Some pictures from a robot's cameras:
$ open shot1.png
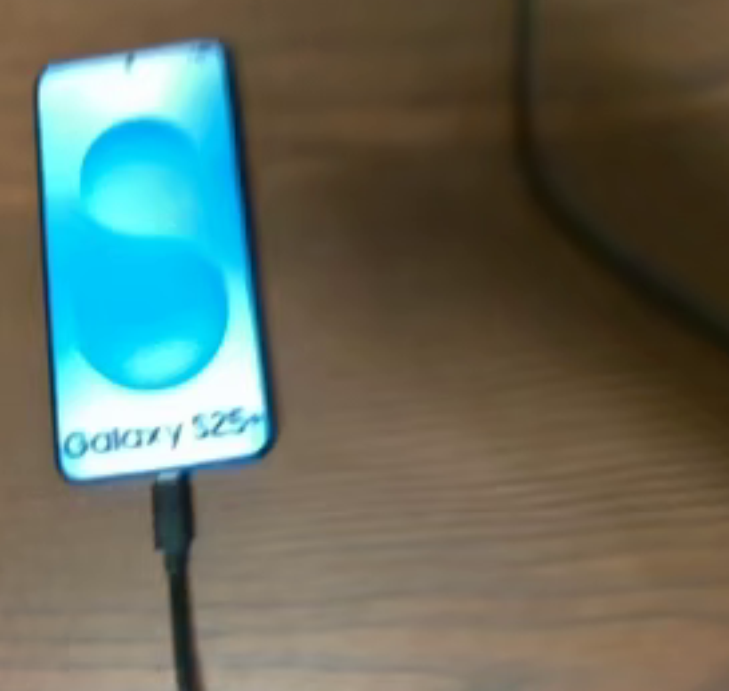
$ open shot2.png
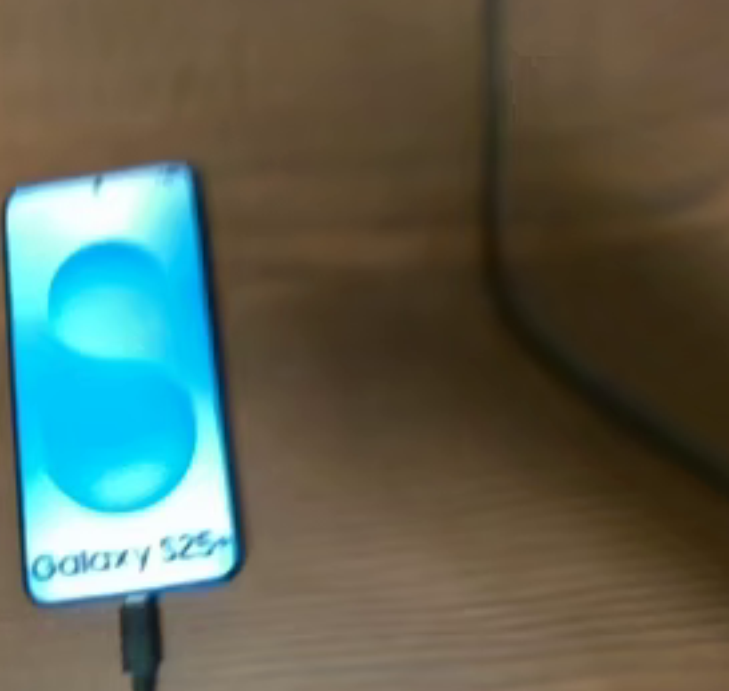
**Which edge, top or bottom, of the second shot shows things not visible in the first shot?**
top

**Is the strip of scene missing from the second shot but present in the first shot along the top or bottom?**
bottom

